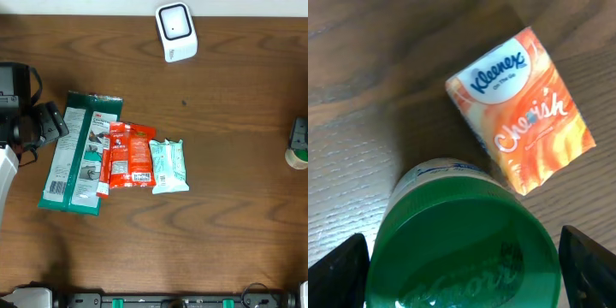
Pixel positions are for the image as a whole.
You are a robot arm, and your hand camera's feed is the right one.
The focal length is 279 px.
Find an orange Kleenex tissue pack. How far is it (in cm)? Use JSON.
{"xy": [522, 110], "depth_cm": 14.3}
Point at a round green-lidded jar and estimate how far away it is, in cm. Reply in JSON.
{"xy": [443, 214], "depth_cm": 8.6}
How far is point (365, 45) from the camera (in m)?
0.157
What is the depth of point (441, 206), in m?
0.085
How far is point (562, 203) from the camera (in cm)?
18.3
